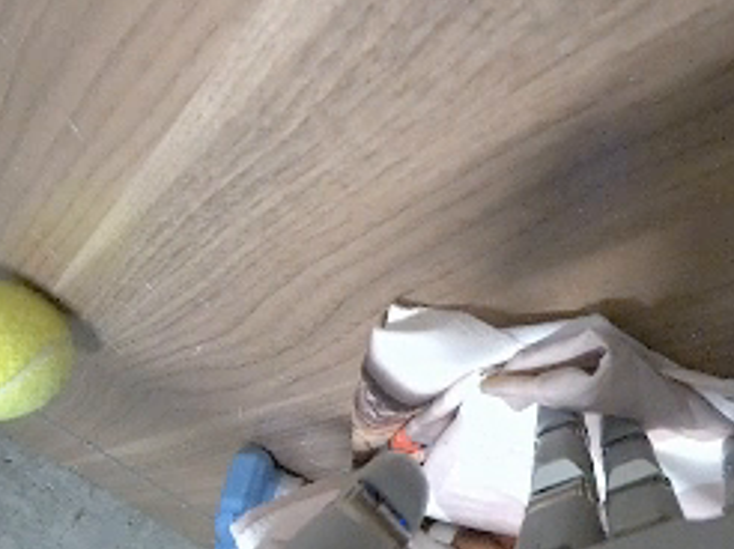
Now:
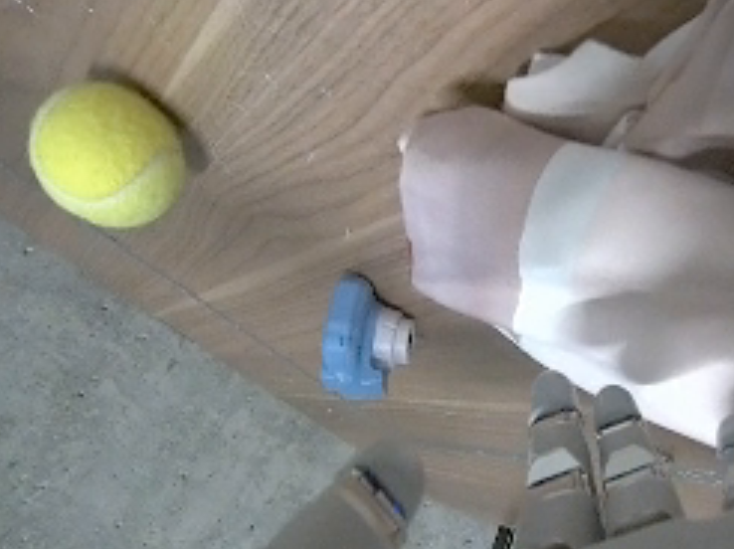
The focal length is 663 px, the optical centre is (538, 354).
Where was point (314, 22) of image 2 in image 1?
[185, 251]
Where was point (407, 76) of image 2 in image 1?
[274, 296]
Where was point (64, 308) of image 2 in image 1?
out of view
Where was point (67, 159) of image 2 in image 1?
out of view
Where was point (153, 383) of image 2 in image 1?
[59, 536]
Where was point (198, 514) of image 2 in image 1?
out of view
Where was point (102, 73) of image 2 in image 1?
out of view
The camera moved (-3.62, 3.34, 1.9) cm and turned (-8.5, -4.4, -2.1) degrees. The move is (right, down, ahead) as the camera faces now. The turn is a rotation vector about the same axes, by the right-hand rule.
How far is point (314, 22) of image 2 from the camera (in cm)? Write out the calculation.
In image 1: (185, 251)
Lens distortion: small, but non-square pixels can throw off triangulation
Depth by eye ≈ 25.8 cm
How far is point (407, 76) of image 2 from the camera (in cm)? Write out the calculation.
In image 1: (274, 296)
Lens distortion: small, but non-square pixels can throw off triangulation
Depth by eye ≈ 26.2 cm
